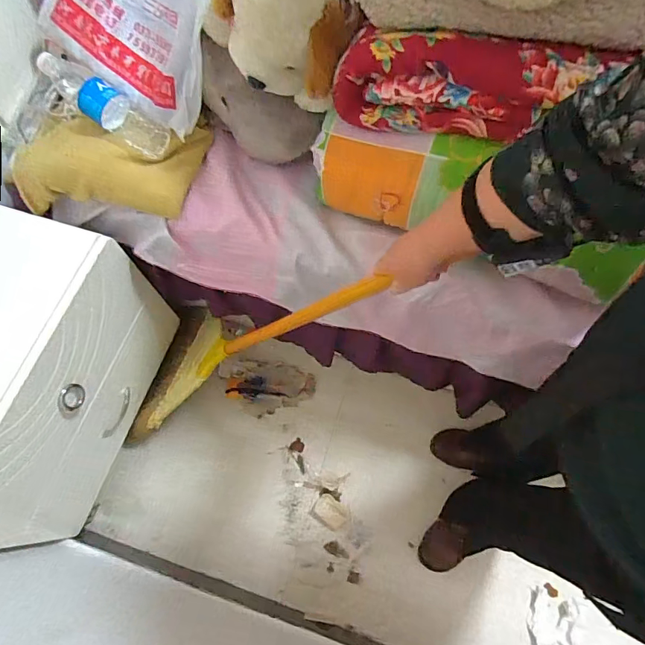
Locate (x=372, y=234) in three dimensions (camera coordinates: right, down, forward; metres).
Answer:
(0.080, -0.142, 0.712)

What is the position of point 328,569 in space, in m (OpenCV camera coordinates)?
(0.014, 0.532, 0.951)

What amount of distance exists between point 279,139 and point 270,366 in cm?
58.9

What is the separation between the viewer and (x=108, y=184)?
0.69 metres

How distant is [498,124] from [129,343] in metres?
0.82

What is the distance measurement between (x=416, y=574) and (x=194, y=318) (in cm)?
77.9

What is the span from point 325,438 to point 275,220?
22.30 inches

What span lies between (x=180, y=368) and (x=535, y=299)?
2.419ft

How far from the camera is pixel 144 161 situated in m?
0.73

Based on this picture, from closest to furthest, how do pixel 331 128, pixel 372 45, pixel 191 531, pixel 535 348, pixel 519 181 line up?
pixel 519 181
pixel 372 45
pixel 331 128
pixel 535 348
pixel 191 531

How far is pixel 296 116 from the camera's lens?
668 mm

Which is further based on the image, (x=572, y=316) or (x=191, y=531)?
(x=191, y=531)

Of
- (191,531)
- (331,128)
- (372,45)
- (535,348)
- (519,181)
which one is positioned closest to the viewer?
(519,181)

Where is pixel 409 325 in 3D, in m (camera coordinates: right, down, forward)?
(0.155, 0.006, 0.791)

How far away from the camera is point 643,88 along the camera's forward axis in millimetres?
235

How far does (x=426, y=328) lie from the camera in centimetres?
78.2

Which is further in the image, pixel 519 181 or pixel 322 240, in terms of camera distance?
pixel 322 240

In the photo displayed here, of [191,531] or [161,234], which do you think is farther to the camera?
[191,531]

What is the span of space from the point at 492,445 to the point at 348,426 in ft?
1.09

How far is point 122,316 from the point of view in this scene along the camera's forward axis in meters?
0.94

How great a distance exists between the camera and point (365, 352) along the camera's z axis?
98.0cm

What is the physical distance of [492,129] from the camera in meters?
0.53

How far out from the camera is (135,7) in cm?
73.4
